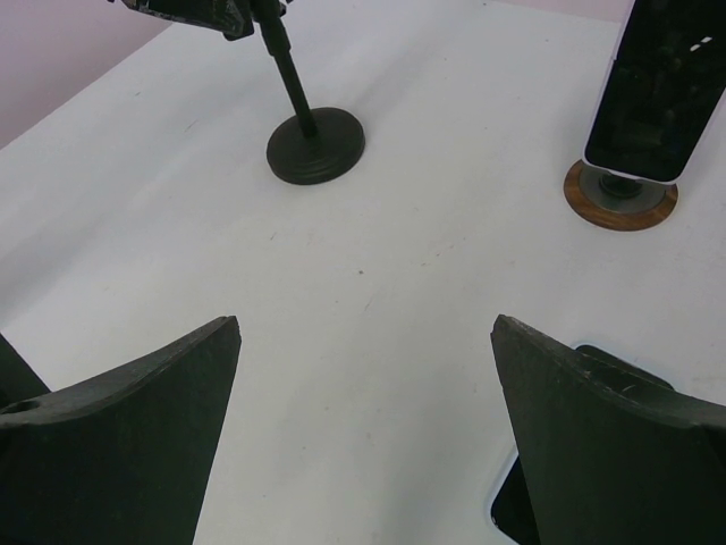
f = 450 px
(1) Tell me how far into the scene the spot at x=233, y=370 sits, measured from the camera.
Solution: Roughly 14.4 cm.
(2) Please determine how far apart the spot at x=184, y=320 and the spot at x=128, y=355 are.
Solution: Roughly 5.8 cm.
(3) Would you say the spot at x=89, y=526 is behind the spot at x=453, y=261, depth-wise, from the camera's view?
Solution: Nope.
